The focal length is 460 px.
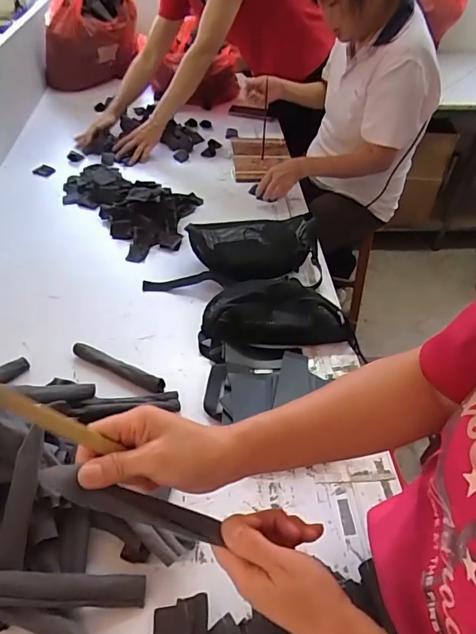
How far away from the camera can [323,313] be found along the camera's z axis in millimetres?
879

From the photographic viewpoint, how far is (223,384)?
0.806 meters

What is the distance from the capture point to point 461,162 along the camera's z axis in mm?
2100

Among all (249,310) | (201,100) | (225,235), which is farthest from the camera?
(201,100)

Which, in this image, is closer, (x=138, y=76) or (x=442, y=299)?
(x=138, y=76)

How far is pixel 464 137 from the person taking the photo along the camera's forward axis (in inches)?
78.73

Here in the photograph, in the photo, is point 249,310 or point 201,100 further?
point 201,100

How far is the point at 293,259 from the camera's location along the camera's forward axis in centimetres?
104.7

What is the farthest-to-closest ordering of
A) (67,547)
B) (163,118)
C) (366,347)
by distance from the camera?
(366,347) > (163,118) > (67,547)

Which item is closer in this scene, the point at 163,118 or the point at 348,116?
the point at 348,116

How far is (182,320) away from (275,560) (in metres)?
0.624

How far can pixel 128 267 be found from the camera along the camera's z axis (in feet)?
3.508

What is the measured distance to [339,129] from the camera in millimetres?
1246

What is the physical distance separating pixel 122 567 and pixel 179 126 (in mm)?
1348

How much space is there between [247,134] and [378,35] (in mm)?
534

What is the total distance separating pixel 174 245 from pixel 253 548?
0.841 meters

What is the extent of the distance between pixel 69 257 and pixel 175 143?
61.2 centimetres

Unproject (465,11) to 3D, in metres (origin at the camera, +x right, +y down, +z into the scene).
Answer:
(1.069, -1.435, 2.145)

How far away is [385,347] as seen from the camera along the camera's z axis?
6.755 ft

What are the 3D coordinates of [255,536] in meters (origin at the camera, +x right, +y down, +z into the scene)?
(0.014, 0.174, 0.362)

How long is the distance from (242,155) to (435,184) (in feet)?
3.801

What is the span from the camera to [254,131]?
1.567 meters

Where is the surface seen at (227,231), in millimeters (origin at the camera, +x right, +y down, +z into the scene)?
(-24, -199, 1059)
